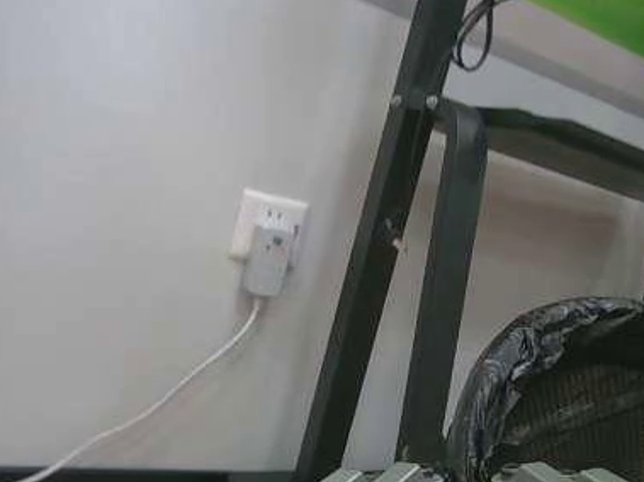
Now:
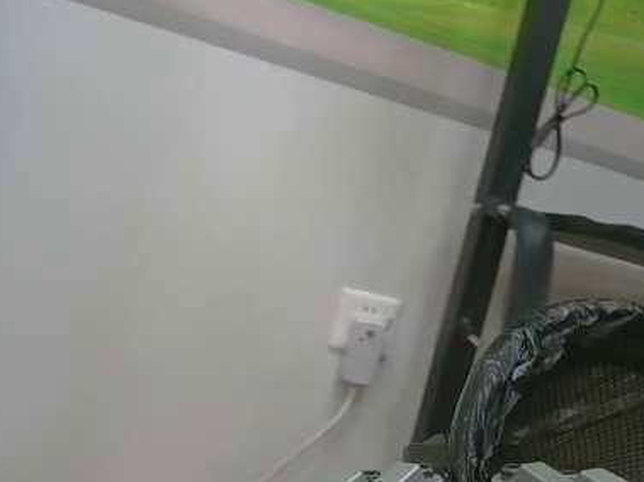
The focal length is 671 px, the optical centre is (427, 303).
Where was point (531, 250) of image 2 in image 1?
[463, 147]
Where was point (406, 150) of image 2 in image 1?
[315, 33]
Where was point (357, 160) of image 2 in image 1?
[259, 42]
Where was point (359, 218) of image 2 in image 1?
[262, 110]
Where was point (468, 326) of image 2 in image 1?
[390, 229]
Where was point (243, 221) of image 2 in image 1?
[125, 108]
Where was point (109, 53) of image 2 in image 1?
out of view
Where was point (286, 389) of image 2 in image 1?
[182, 303]
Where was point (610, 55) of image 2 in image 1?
out of view
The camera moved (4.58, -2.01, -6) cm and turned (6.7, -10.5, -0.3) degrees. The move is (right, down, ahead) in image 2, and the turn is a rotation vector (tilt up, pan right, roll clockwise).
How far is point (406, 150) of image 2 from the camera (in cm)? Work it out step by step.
In image 1: (315, 33)
Lens distortion: small
Without the rotation = (315, 33) rotated by (-6.7, 10.5, 0.3) degrees = (442, 123)
Disparity in x = 442 - 406 = 36 px
Pixels from centre = 442 - 427 = 15 px
Depth = (focal length * move right - pixels from centre * move ahead) / disparity = (671 * 4.58 - 15 * (-6)) / 36 = (3073.18 - (-90)) / 36 = 3163.18 / 36 = 87.9 cm
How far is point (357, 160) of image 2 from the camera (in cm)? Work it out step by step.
In image 1: (259, 42)
Lens distortion: small
Without the rotation = (259, 42) rotated by (-6.7, 10.5, 0.3) degrees = (390, 134)
Disparity in x = 390 - 357 = 33 px
Pixels from centre = 390 - 427 = -37 px
Depth = (focal length * move right - pixels from centre * move ahead) / disparity = (671 * 4.58 - (-37) * (-6)) / 33 = (3073.18 - 222) / 33 = 2851.18 / 33 = 86.4 cm
